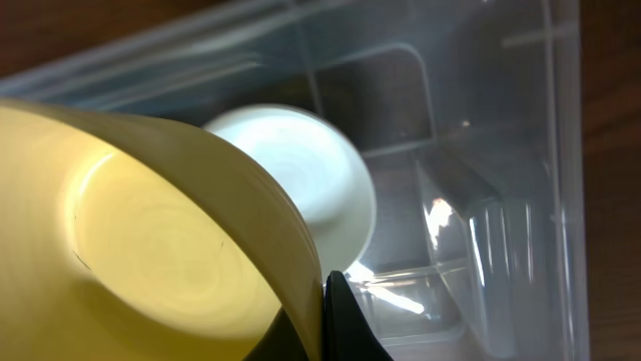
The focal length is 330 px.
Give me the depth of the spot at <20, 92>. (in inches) 10.0
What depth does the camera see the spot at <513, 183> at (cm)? 23.5
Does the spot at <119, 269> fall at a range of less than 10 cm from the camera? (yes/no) no
